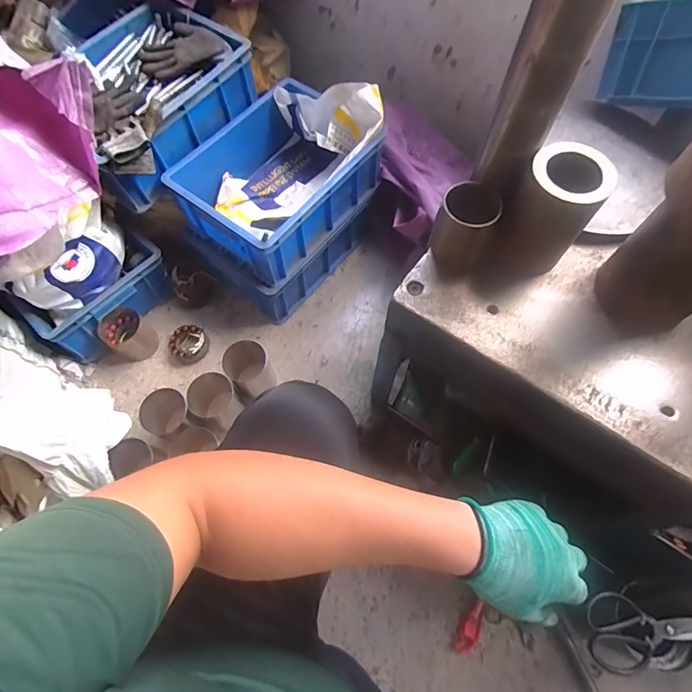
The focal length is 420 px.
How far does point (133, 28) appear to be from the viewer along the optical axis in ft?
2.987

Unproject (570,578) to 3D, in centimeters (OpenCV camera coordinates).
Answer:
(20.3, 21.0, 37.7)

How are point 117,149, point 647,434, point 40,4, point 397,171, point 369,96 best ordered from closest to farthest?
point 647,434, point 117,149, point 369,96, point 397,171, point 40,4

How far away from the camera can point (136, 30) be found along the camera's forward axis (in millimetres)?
908

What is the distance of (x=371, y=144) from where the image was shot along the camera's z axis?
0.880 meters

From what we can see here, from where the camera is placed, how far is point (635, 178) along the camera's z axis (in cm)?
60.0

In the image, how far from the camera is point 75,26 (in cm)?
107.9

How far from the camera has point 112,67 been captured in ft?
2.975

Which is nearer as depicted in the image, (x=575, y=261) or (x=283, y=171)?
(x=575, y=261)

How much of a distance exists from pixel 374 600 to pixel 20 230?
80.6cm

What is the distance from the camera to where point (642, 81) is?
59.5cm

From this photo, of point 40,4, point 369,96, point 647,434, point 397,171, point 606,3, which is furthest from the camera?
point 40,4

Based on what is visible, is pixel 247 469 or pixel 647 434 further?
pixel 647 434

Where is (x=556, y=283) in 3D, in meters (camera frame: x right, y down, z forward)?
(0.279, -0.083, 0.553)

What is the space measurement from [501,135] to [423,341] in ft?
0.891

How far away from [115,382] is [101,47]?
73.0cm

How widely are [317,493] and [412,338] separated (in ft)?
1.015

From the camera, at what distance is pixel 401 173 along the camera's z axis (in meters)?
0.939

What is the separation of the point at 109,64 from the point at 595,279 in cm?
105.3

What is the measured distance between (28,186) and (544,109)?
60.8cm

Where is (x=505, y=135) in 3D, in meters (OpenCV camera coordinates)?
(0.176, -0.232, 0.461)

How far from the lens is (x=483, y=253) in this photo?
532mm

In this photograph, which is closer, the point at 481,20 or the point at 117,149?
the point at 117,149
